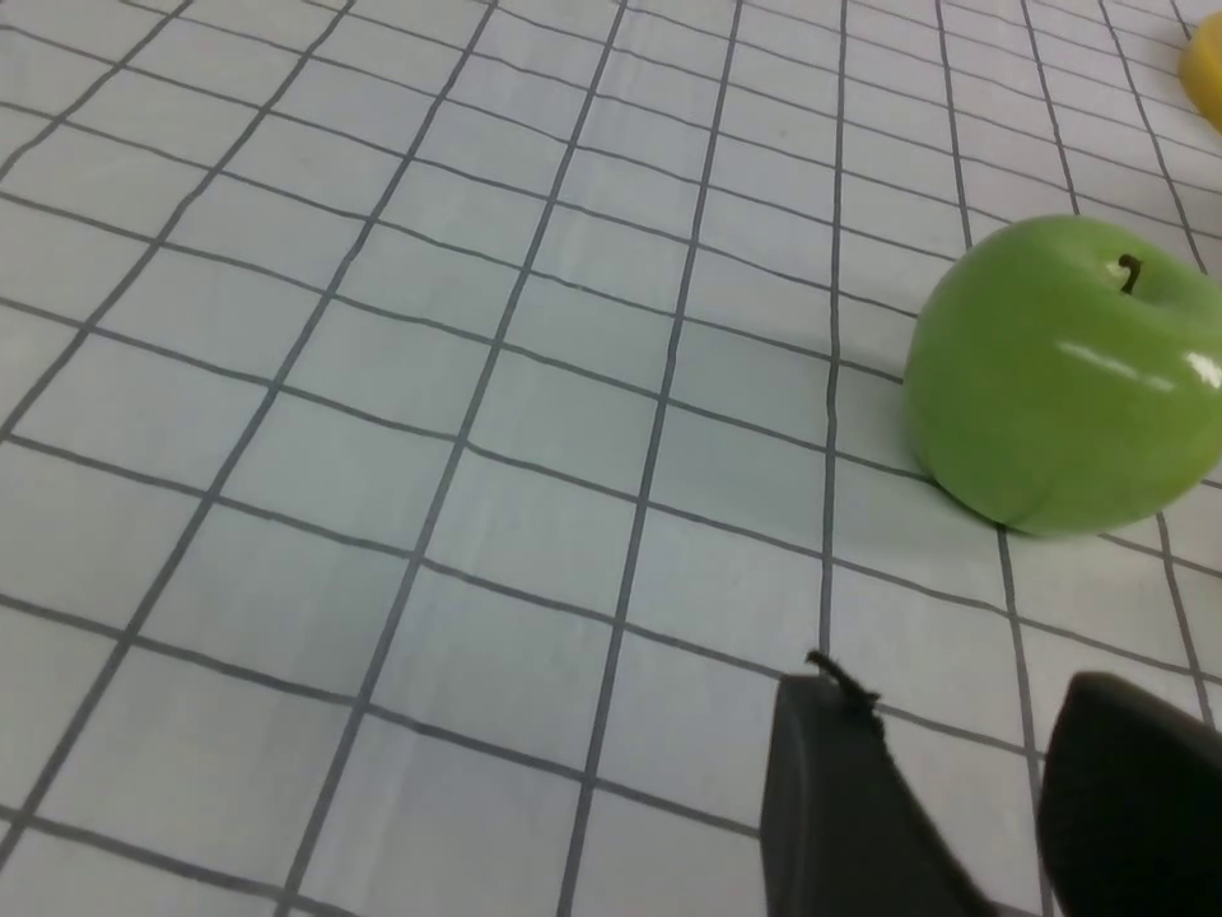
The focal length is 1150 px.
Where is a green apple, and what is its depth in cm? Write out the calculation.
Position in the image: (1077, 371)
Opposite edges: (996, 520), (1149, 245)
Size in pixels = √((1149 - 996)² + (520 - 245)²) = 315 px
Real size ≈ 7.6 cm
Distance = focal length · real size / size in pixels = 1150 · 7.6 / 315 = 27.7 cm
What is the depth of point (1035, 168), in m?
0.461
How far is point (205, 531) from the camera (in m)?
0.253
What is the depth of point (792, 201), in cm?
40.3
